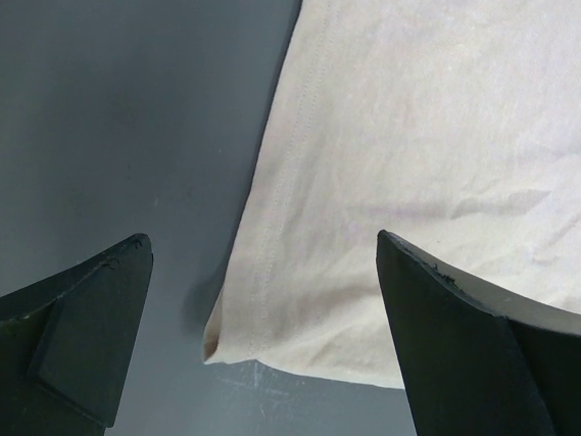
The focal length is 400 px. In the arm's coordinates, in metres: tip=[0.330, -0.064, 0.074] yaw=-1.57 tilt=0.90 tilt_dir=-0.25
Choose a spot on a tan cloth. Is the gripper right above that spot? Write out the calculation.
Tan cloth: at (425, 122)
Spot straight below the gripper: (230, 229)
Offset right in the image ≈ 0.111 m
Offset up in the image ≈ 0.058 m
Image right, in the arm's axes = (cos(yaw), sin(yaw)) = (cos(-1.57), sin(-1.57)) = (0.001, -1.000)
Image up, in the arm's axes = (-sin(yaw), cos(yaw)) = (1.000, 0.001)
Move = offset right · image right + offset up · image up = 0.111 · (0.001, -1.000) + 0.058 · (1.000, 0.001) = (0.058, -0.111) m
Target = tip + move = (0.330, -0.064) + (0.058, -0.111) = (0.388, -0.175) m
Length of the move = √(0.058² + (-0.111)²) = 0.125 m
Lined up (within 0.02 m)? 0.125 ≥ 0.02, so no
